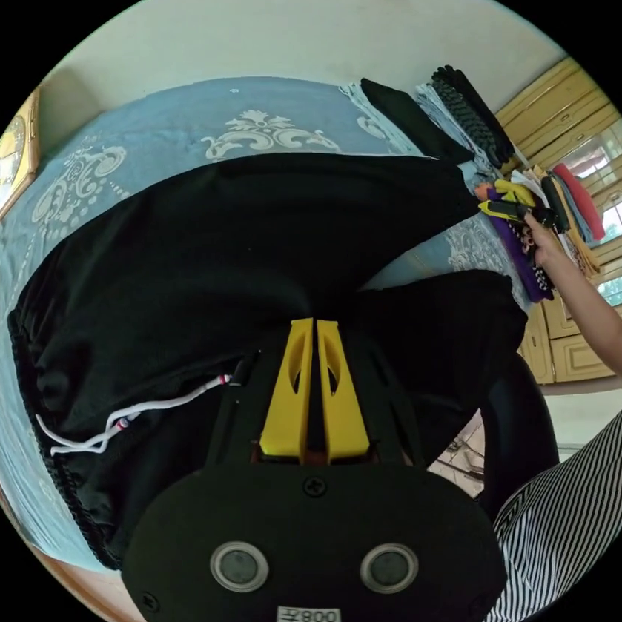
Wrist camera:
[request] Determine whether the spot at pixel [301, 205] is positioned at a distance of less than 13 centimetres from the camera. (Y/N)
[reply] N
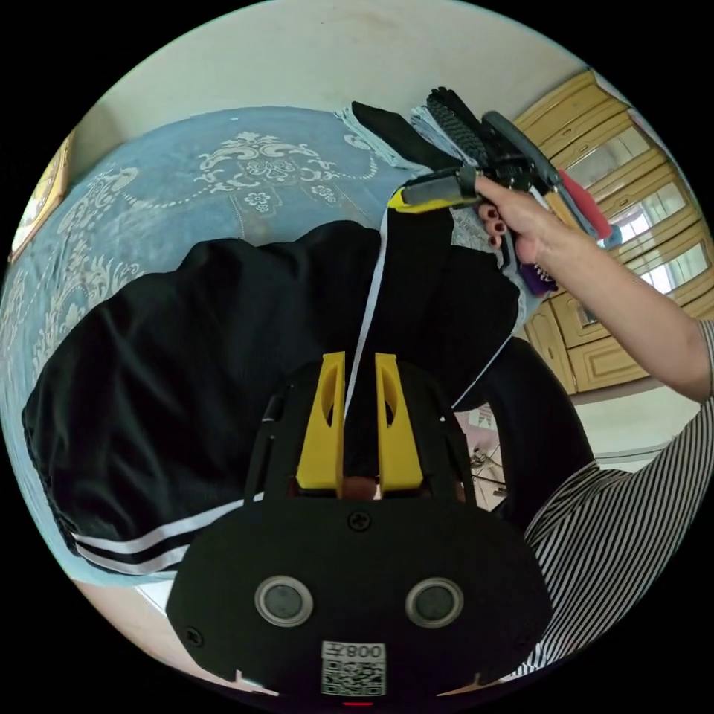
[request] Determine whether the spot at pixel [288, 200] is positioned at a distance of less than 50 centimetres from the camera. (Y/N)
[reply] Y
